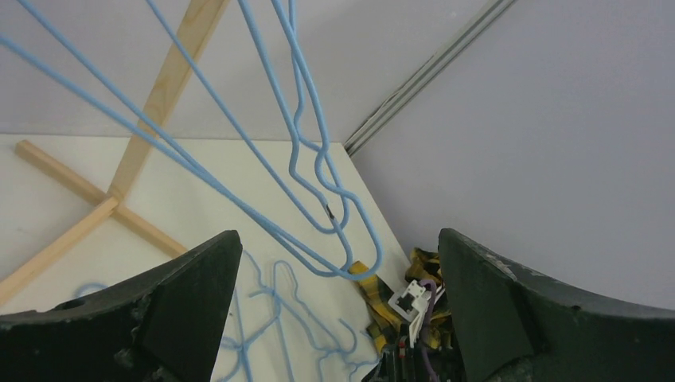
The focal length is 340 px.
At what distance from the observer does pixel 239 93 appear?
61.9cm

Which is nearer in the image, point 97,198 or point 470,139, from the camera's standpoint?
point 97,198

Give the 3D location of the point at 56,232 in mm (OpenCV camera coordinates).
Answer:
(-364, 52, 432)

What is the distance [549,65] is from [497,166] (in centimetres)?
22.7

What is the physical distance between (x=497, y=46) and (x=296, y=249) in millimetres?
615

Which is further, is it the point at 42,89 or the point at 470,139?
the point at 470,139

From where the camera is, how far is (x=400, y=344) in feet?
1.44

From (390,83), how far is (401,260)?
440mm

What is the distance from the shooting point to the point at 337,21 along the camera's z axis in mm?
587

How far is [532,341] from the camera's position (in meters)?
0.07

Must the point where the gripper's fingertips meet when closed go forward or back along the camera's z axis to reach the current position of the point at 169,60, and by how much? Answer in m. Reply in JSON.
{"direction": "forward", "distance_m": 0.176}

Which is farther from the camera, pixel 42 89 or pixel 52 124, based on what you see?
pixel 52 124

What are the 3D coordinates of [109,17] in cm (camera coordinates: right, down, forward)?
(-27.6, -20.6, 40.2)

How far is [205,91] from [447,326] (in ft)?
1.95

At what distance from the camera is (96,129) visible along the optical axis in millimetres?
525

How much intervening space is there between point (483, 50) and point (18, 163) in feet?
2.82

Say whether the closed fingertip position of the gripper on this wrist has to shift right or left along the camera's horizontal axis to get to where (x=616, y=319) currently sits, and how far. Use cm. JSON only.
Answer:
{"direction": "right", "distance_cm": 4.4}

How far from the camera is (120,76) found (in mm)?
471

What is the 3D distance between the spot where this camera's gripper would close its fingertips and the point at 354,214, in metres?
0.69

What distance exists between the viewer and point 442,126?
0.85m

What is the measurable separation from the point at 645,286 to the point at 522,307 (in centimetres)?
77.3

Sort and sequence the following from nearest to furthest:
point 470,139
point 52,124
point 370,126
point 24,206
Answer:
point 24,206 → point 52,124 → point 470,139 → point 370,126

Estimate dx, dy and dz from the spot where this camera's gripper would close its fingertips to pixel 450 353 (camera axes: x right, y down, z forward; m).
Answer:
(0.143, 0.193, 0.297)

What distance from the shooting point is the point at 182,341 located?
9.4 cm

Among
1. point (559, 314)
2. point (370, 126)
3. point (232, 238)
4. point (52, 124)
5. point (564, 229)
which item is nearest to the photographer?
point (559, 314)

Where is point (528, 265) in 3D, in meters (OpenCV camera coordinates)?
(0.409, 0.161, 0.754)

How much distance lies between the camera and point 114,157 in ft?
1.76
